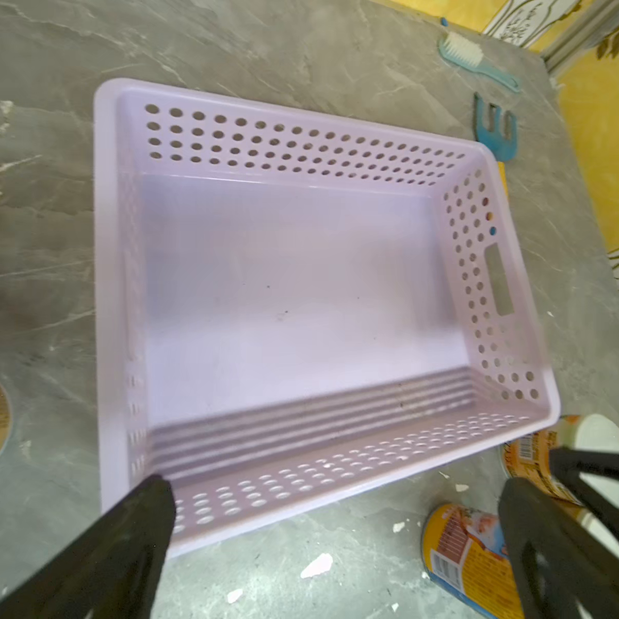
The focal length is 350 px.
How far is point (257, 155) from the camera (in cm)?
29.3
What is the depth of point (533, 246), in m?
0.48
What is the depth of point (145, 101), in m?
0.22
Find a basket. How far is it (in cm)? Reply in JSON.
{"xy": [323, 349], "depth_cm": 31.3}
